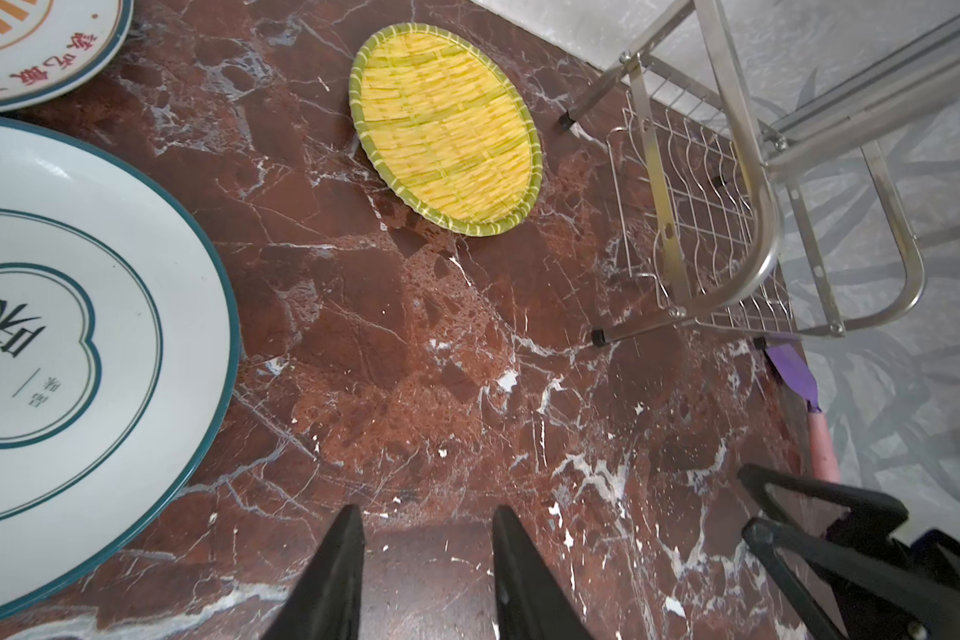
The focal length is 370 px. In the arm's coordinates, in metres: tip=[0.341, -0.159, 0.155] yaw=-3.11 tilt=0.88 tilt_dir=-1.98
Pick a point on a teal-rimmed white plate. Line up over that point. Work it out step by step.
Teal-rimmed white plate: pixel (24, 333)
Spot straight below the gripper: (318, 483)
Offset right in the picture: about -0.141 m
Offset up in the picture: about 0.067 m
Picture right, in the arm's axes = (cos(yaw), sin(yaw)) = (cos(-3.11), sin(-3.11)) = (-1.000, -0.032)
Picture up, in the arm's axes = (-sin(yaw), cos(yaw)) = (0.032, -1.000)
Move = offset right * picture right + offset up * picture up = -0.141 * (-1.000, -0.032) + 0.067 * (0.032, -1.000) = (0.143, -0.062) m
New position = tip + move = (0.341, -0.159) + (0.143, -0.062) = (0.484, -0.221) m
Distance to move = sqrt(0.143^2 + (-0.062)^2) = 0.156 m
Lined up before the move (within 0.02 m)? 0.156 >= 0.02, so no
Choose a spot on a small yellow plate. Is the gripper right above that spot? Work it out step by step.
Small yellow plate: pixel (444, 128)
Spot straight below the gripper: (318, 483)
Offset right in the picture: about 0.080 m
Offset up in the picture: about 0.261 m
Picture right, in the arm's axes = (cos(yaw), sin(yaw)) = (cos(-3.11), sin(-3.11)) = (-1.000, -0.032)
Picture up, in the arm's axes = (-sin(yaw), cos(yaw)) = (0.032, -1.000)
Move = offset right * picture right + offset up * picture up = 0.080 * (-1.000, -0.032) + 0.261 * (0.032, -1.000) = (-0.072, -0.264) m
New position = tip + move = (0.341, -0.159) + (-0.072, -0.264) = (0.269, -0.423) m
Distance to move = sqrt((-0.072)^2 + (-0.264)^2) = 0.274 m
Lined up (within 0.02 m)? 0.274 >= 0.02, so no
